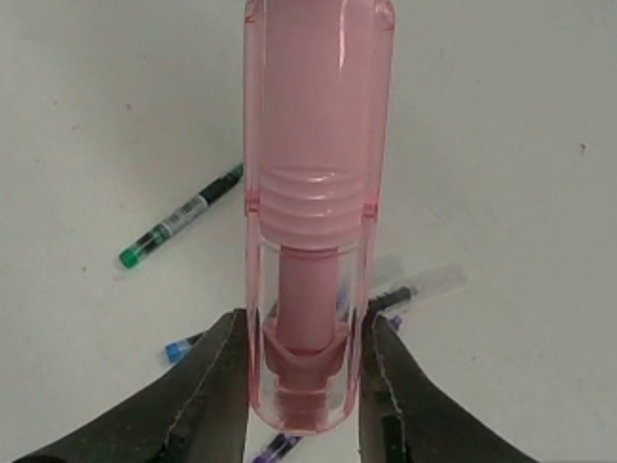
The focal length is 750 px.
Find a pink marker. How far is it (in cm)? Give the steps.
Location: (321, 25)
Edges: (245, 201), (378, 201)
Size in the image = 378 - 245 = 133 px
Physical size: about 2.4 cm
Distance from the camera = focal length * physical size / size in the image = 750 * 2.4 / 133 = 13.5 cm
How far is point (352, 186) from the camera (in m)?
0.133
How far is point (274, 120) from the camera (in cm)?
13.0
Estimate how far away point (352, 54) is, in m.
0.128
